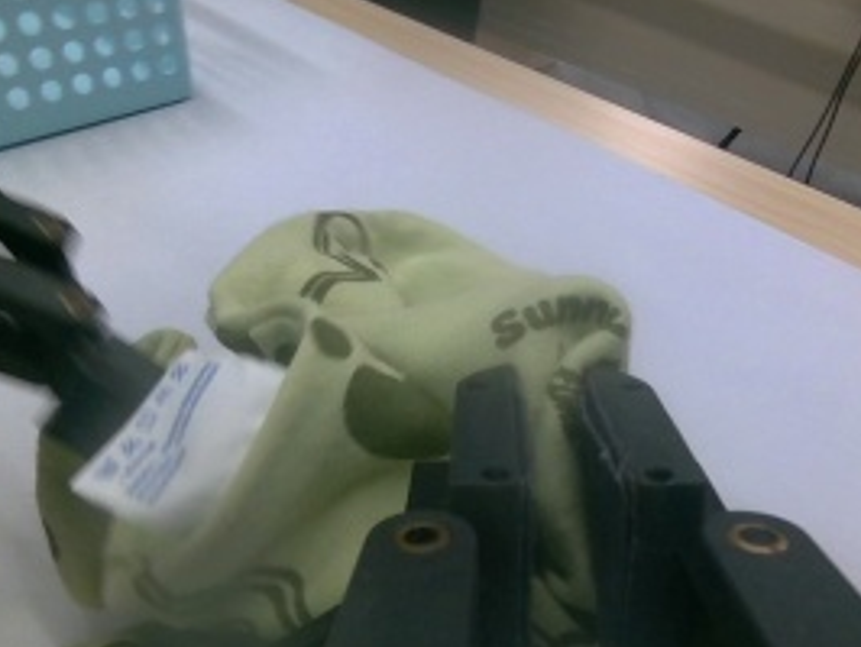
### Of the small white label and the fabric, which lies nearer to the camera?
small white label

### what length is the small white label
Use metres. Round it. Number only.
0.03

